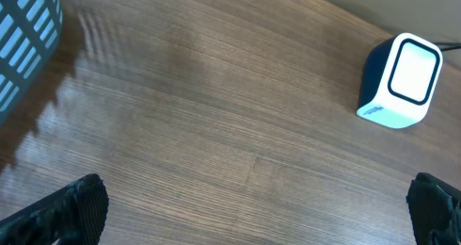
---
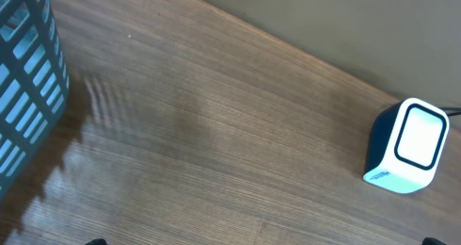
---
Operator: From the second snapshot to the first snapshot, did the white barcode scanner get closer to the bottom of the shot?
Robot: No.
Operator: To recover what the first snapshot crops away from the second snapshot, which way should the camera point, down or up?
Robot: Up.
